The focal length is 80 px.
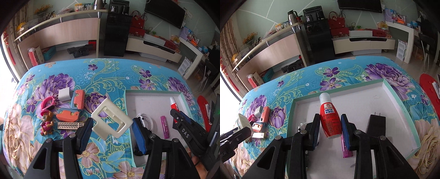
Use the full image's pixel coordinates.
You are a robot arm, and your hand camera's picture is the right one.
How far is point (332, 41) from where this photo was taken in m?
1.053

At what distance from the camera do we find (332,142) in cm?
16.6

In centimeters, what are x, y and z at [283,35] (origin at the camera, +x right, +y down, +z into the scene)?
(-85.3, -108.4, 109.2)

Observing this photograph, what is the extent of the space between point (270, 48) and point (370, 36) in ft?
5.687

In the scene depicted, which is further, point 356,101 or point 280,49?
point 280,49

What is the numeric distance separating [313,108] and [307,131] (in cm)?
16.3

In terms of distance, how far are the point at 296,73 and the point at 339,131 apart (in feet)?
1.206

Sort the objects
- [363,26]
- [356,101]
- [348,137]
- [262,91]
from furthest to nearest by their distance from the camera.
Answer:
[363,26] → [262,91] → [356,101] → [348,137]

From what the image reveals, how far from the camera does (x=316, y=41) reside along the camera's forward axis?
1.022m

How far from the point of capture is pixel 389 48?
1.206 meters

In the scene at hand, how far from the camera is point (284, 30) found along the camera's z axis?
651 millimetres

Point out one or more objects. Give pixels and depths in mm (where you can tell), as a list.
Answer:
- red stool (429, 87)
- black plug adapter (376, 124): 146 mm
- red bottle (330, 121): 109 mm

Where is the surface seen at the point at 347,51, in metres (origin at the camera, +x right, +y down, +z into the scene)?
(0.280, -0.700, 1.217)

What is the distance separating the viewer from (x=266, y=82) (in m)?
1.294

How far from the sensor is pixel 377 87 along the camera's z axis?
0.242 metres

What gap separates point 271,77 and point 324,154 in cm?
181.1

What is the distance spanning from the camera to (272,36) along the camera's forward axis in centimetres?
60.1

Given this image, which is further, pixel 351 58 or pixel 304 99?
pixel 351 58
